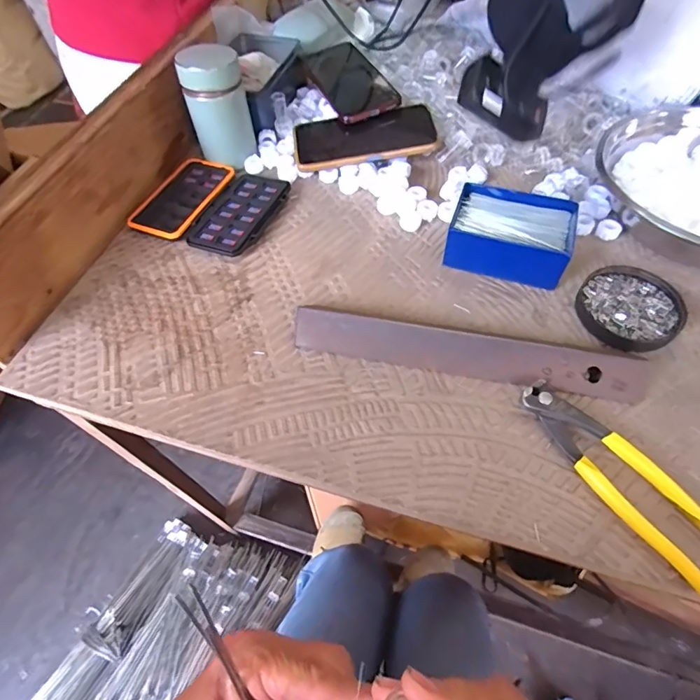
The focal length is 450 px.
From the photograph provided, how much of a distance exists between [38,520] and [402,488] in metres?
1.16

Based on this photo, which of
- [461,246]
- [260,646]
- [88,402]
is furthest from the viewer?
[461,246]

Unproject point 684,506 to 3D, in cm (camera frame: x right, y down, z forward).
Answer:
(22.8, 10.7, 30.8)

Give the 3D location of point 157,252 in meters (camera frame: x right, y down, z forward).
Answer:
(-0.208, -0.105, 0.486)

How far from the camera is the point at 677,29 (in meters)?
0.48

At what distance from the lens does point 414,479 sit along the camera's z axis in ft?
1.09

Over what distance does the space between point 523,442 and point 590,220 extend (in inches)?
10.35

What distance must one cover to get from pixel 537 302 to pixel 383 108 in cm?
30.0

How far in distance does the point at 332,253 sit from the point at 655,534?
1.177 ft

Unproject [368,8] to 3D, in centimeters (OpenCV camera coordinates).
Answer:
(3.0, -55.6, 73.4)

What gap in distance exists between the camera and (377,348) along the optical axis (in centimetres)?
39.3

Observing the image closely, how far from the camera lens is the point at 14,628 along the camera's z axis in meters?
0.99

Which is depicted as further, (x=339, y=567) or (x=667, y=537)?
(x=339, y=567)

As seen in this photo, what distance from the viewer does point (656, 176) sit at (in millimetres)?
458

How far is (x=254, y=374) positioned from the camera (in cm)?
39.4

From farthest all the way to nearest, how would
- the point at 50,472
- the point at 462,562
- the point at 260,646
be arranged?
1. the point at 50,472
2. the point at 462,562
3. the point at 260,646

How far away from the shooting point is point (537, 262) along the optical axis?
0.41m

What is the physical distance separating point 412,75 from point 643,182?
329 mm

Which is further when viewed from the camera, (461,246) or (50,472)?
(50,472)

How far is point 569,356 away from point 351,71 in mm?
646

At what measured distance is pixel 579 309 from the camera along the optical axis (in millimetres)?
411

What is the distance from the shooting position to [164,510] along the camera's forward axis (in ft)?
3.50

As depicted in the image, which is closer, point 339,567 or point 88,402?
point 88,402
